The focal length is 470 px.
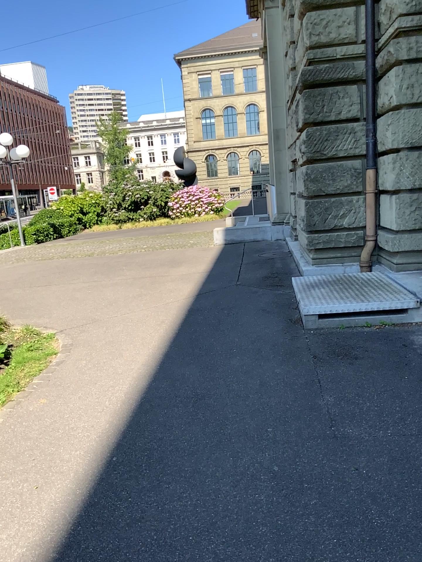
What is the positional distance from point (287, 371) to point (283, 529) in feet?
5.60

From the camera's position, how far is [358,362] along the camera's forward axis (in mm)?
3734

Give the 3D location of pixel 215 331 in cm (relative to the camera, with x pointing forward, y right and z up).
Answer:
(480, 5, -58)

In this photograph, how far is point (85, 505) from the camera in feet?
7.72

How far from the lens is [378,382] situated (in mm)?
3361

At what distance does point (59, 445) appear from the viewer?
115 inches

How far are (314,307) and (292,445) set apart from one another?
2.28 metres

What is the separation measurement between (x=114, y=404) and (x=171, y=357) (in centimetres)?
91

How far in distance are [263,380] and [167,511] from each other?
4.99ft

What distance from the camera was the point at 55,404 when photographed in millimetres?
3506

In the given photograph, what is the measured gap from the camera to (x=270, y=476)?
2428 millimetres

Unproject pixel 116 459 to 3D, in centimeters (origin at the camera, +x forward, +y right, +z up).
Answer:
(272, -55, -108)

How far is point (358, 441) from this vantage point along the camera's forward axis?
8.72ft

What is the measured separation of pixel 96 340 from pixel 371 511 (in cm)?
338

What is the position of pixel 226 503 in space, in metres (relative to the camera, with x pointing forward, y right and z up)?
(2.26, 0.08, -1.11)

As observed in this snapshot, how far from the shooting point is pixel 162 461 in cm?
265

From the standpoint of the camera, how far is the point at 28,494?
98.2 inches

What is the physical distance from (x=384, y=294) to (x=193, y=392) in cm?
250
